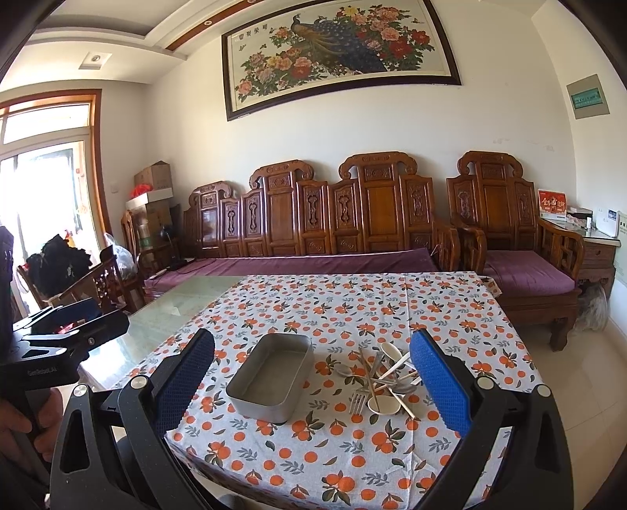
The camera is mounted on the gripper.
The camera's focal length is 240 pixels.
**Is the surface at 422,162 farther from the camera than the surface at 313,435?**
yes

**Need depth of the surface at 443,117 from the camera.**
1.20 m

**I'm wondering how far the surface at 320,313 is from the surface at 328,170.**
1.19 m

**Kindly provide the distance between the surface at 422,162 and the surface at 313,435.**
1.58 m

**From the camera's point of view, which is nearer: the surface at 472,117 or the surface at 320,313?**
the surface at 320,313

**Depth estimate for the surface at 354,253, please.**
1.54 m

**Distance of the surface at 328,170 from the lens?**
1.59 m

